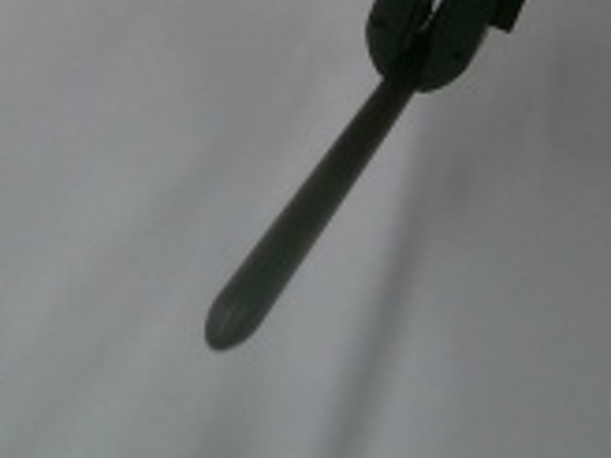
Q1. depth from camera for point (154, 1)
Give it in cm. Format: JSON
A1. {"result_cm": 29.0}

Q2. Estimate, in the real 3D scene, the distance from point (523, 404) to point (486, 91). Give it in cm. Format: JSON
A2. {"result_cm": 12.0}

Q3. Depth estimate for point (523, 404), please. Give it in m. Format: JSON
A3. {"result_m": 0.211}

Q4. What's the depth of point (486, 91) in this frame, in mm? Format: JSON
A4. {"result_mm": 285}

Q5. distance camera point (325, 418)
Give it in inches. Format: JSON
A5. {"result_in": 7.9}

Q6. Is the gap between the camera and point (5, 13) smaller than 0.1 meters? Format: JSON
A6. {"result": false}

